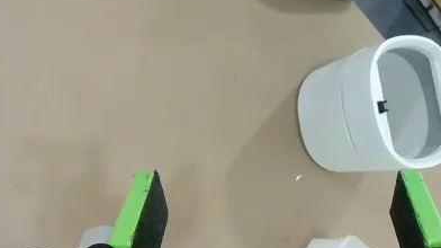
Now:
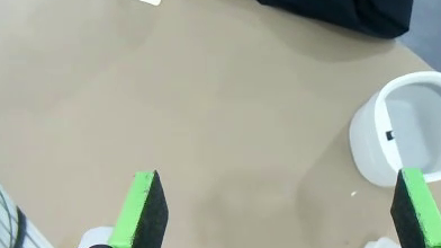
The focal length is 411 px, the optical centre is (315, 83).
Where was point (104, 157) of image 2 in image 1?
out of view
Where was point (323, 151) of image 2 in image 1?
[265, 120]
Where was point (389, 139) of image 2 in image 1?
[381, 111]
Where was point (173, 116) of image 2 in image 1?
[72, 49]
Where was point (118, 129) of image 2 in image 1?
out of view
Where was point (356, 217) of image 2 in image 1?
[299, 206]
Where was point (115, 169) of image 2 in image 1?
out of view
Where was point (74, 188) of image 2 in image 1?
out of view
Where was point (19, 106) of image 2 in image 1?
out of view
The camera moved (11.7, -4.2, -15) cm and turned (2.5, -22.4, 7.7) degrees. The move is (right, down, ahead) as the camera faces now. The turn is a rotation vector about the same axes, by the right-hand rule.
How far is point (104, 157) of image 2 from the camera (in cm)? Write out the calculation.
In image 1: out of view, so can't triangulate
Depth ≈ 53.7 cm
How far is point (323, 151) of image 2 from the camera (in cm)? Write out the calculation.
In image 1: (265, 120)
Lens distortion: small
Corrected for the turn = (265, 120) rotated by (-2.5, 22.4, -7.7) degrees = (435, 135)
Disparity in x = 435 - 323 = 112 px
Pixels from centre = 435 - 315 = 120 px
Depth = (focal length * move right - pixels from centre * move ahead) / disparity = (411 * 11.7 - 120 * (-15)) / 112 = (4808.7 - (-1800)) / 112 = 6608.7 / 112 = 59.0 cm
